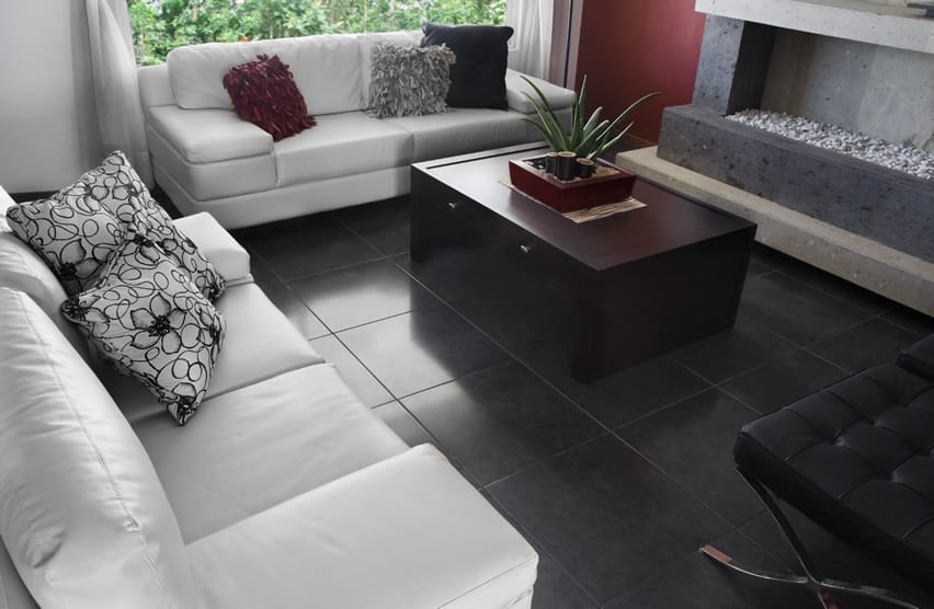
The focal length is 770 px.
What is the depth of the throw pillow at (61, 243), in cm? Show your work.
Edge pixels: (11, 205), (86, 289)
Physical size: about 29.2 cm
Size in the image = sqrt((86 - 11)^2 + (289 - 205)^2) = 113 px
Depth = focal length * physical size / size in the image = 770 * 29.2 / 113 = 199.0 cm
